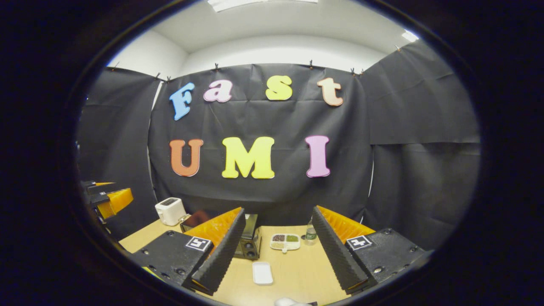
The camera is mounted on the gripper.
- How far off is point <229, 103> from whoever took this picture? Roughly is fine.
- 0.87 meters
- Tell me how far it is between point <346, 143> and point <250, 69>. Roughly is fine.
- 0.95 meters
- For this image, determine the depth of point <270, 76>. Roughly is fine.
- 0.87 meters
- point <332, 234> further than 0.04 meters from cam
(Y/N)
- Y
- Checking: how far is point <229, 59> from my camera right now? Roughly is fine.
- 0.89 meters
